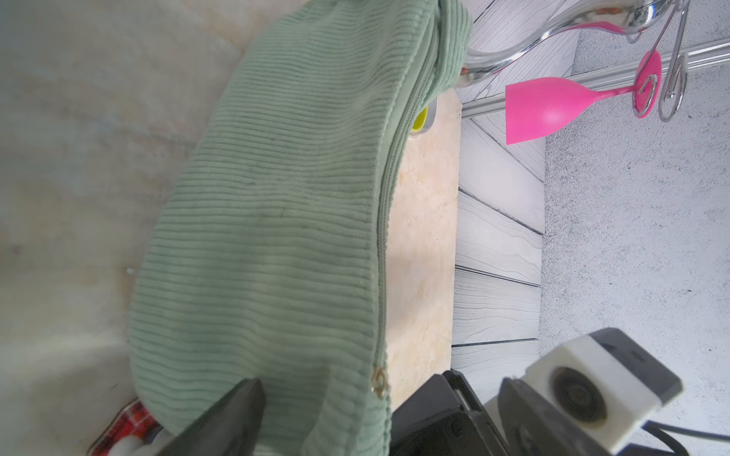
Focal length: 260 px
| nearer item, the point at 244,401 vs the point at 449,418 | The point at 244,401 |
| proximity winner the point at 556,385 vs the point at 553,315 | The point at 556,385 |
| the point at 411,50 depth (from camera) | 118 mm |
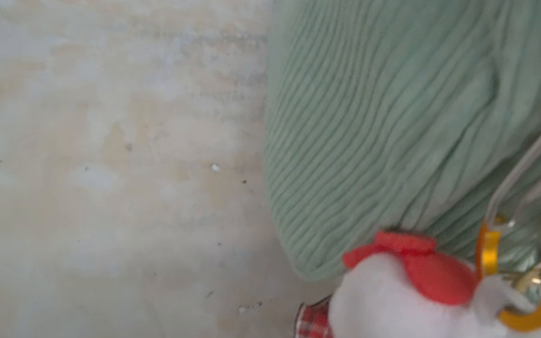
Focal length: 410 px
| nearer item, the point at 133,200 vs the point at 221,16 | The point at 133,200 |
| proximity winner the point at 517,98 vs the point at 57,176 | The point at 517,98 |
| the point at 130,171 depth (from camera) | 201 mm |
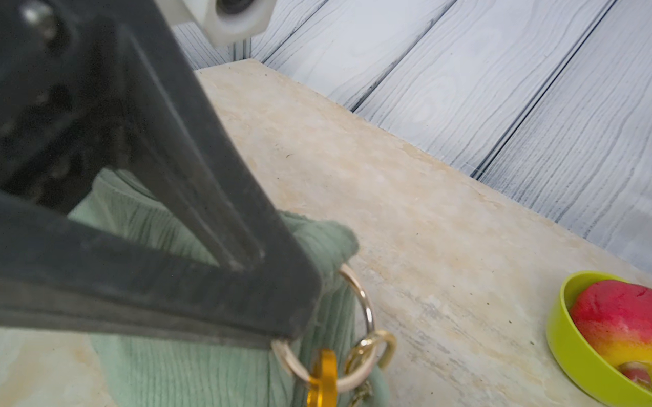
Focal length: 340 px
| nearer item, the point at 320,8 vs the point at 455,307 | The point at 455,307 |
| proximity winner the point at 312,94 vs the point at 461,159 | The point at 461,159 |
| the point at 212,121 depth (from camera) | 67 mm |
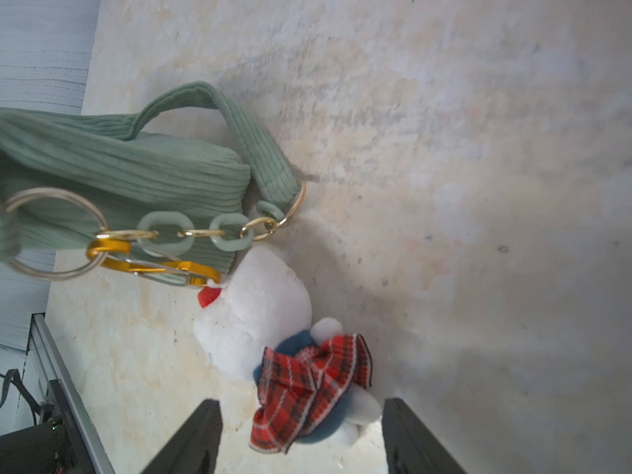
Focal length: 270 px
| proximity winner the point at 225,29 vs the point at 3,183 | The point at 3,183 |
| the point at 470,272 depth (from camera) | 103 mm |
